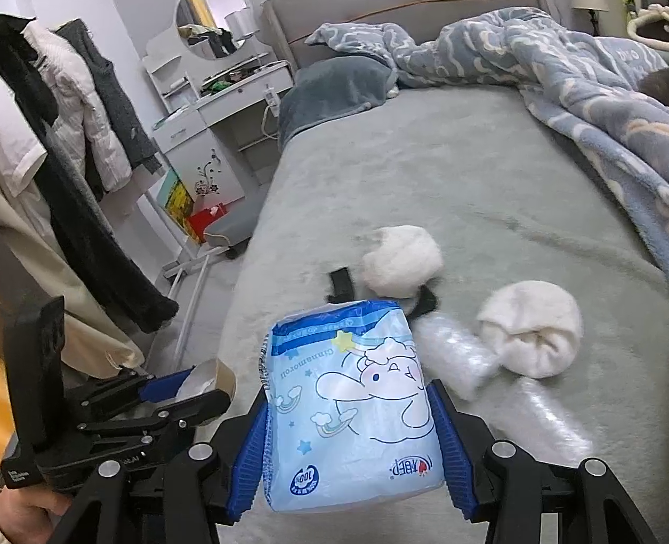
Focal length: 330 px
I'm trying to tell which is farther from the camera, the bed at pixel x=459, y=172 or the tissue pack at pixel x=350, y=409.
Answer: the bed
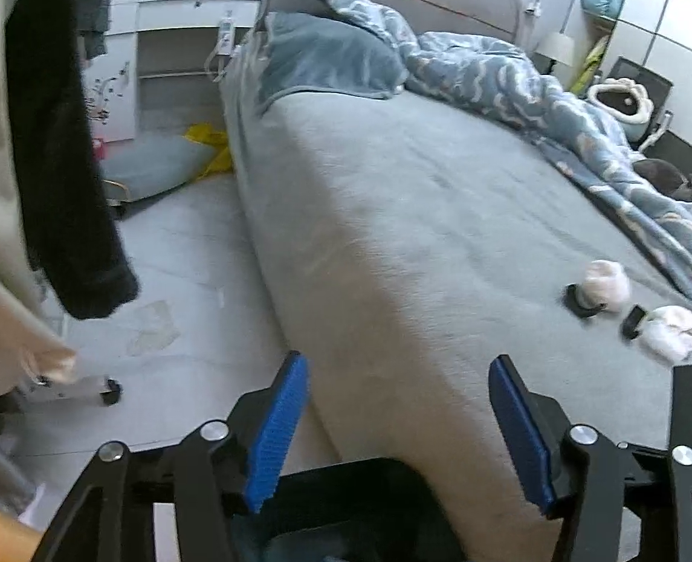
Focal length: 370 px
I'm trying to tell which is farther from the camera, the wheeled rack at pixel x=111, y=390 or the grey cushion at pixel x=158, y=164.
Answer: the grey cushion
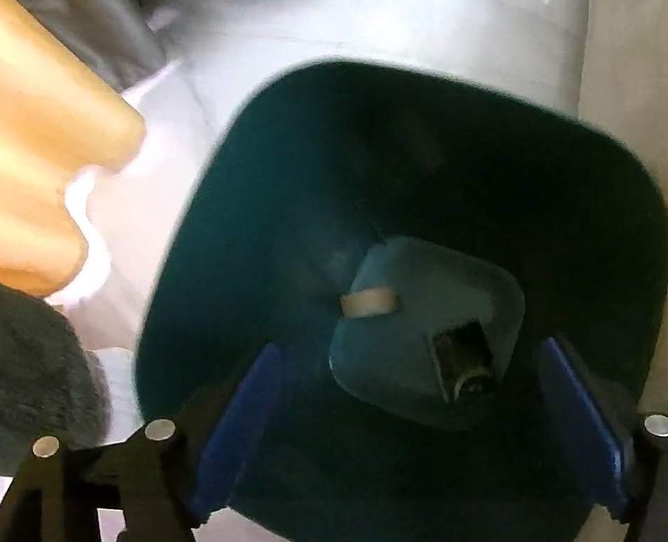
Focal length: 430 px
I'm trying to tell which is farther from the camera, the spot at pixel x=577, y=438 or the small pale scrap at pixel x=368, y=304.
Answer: the small pale scrap at pixel x=368, y=304
